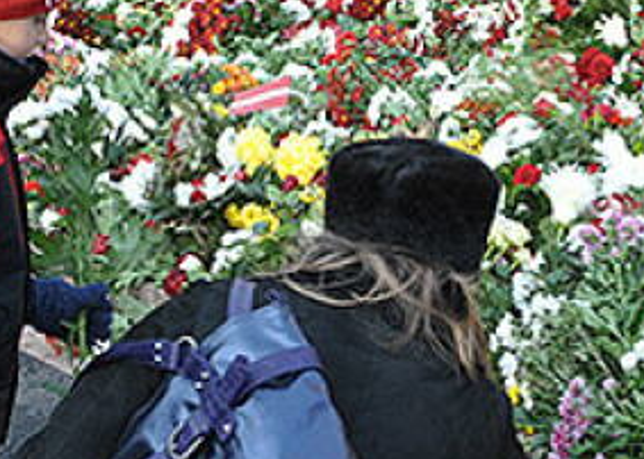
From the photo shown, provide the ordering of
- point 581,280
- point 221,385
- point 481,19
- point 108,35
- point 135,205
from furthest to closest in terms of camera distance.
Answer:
1. point 108,35
2. point 481,19
3. point 135,205
4. point 581,280
5. point 221,385

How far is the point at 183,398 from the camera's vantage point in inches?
60.8

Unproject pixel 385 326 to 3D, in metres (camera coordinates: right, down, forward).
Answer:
(0.08, 0.12, 1.66)

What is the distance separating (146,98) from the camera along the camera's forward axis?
15.1 feet

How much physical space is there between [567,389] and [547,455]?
0.15 metres

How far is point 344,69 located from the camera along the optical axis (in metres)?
4.57

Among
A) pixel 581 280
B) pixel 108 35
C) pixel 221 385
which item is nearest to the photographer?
pixel 221 385

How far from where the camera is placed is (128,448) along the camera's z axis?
1.57 m

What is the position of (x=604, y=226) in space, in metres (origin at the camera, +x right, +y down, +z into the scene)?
(0.69, -0.01, 3.32)

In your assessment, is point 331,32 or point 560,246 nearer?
point 560,246

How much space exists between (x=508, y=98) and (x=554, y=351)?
1137mm

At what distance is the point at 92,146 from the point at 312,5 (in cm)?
154

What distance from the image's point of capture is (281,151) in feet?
13.0

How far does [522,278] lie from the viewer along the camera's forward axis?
330 cm

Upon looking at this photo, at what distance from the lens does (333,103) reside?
4.29 metres

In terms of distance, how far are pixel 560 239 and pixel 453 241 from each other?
1.75 meters

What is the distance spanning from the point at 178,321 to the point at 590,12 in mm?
3379

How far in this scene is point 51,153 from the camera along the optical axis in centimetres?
443

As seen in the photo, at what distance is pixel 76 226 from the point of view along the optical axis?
4221 millimetres

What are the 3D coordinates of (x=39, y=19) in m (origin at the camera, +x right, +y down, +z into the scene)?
(-0.50, -0.38, 2.50)

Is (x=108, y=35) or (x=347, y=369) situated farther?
(x=108, y=35)

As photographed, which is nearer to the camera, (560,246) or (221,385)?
(221,385)

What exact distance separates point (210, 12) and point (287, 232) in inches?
72.7
